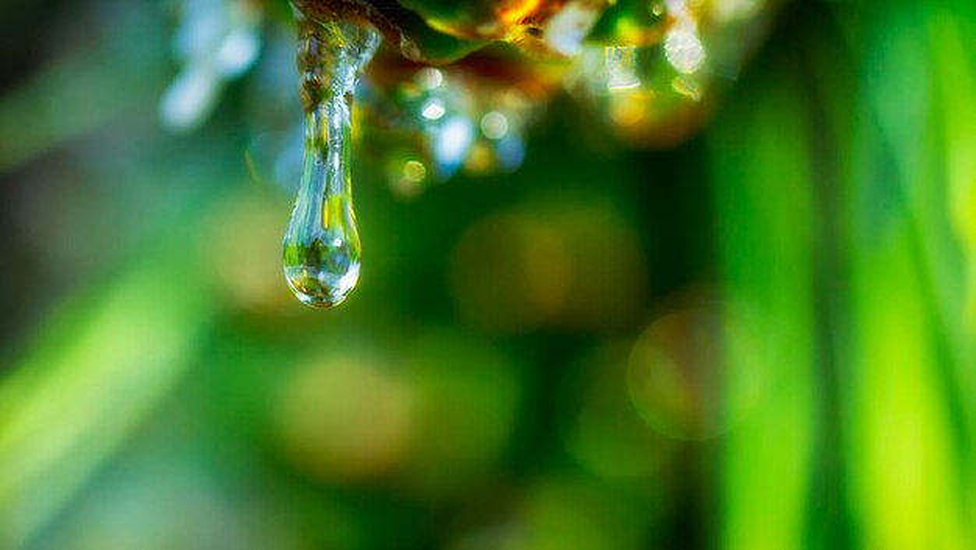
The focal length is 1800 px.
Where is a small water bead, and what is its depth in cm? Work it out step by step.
Pixel: (328, 162)
Endpoints: (318, 306), (334, 22)
Apparent size = sqrt((334 - 318)**2 + (306 - 22)**2) = 284 px
Physical size ~ 1.8 cm
Depth = focal length * physical size / apparent size = 1800 * 1.8 / 284 = 11.4 cm
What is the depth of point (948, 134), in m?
0.150
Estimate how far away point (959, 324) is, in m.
0.147
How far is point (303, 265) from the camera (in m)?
0.114
